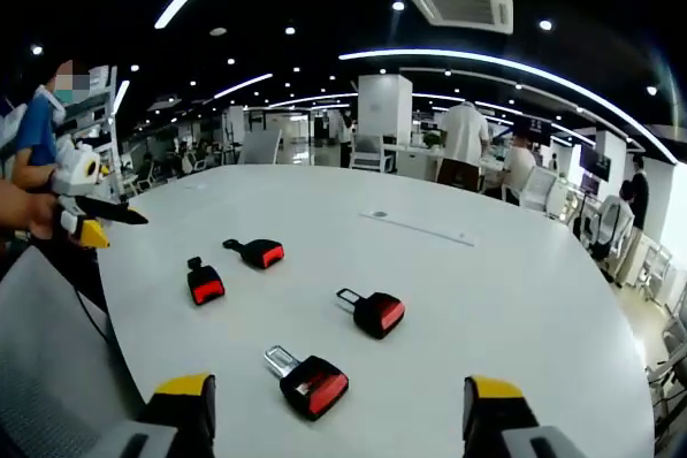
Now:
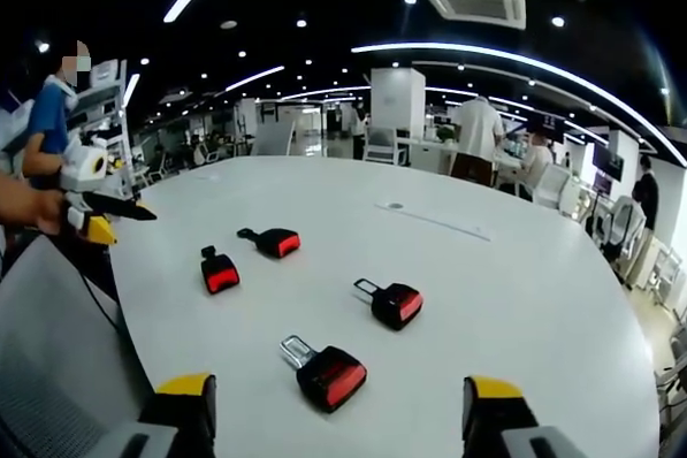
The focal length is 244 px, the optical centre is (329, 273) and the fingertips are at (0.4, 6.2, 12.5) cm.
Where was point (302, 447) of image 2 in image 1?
[287, 454]
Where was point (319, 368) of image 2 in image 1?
[302, 377]
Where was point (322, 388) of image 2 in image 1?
[305, 396]
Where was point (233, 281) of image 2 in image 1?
[218, 292]
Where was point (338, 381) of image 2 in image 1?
[320, 390]
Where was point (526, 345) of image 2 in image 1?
[514, 349]
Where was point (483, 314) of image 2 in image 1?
[468, 320]
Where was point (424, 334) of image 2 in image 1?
[407, 341]
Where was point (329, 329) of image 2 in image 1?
[312, 339]
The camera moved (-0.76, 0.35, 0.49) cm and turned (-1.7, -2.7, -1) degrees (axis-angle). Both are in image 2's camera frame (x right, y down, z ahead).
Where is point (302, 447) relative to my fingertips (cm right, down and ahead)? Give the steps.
In image 1: (287, 454)
Lens distortion: too large to triangulate
Depth ≈ 16.0 cm
Right of the camera ≈ -2.2 cm
Down from the camera ≈ 14.0 cm
Offset = (right, down, depth) − fingertips = (-2.2, 14.0, 16.0) − (0.4, 6.2, 12.5) = (-2.6, 7.8, 3.5) cm
Would closing now pinch that exact spot? no
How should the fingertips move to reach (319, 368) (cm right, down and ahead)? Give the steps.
In image 1: (302, 377)
Lens distortion: small
Corrected for the turn = (302, 377) rotated by (1.7, 2.7, 1) degrees = (312, 368)
Shift in x = 312 − 319 = -7 px, too small to triangulate
Depth ≈ 19.9 cm
Right of the camera ≈ -0.8 cm
Down from the camera ≈ 8.2 cm
Offset = (right, down, depth) − fingertips = (-0.8, 8.2, 19.9) − (0.4, 6.2, 12.5) = (-1.2, 2.0, 7.4) cm
Would closing now pinch that exact spot? no
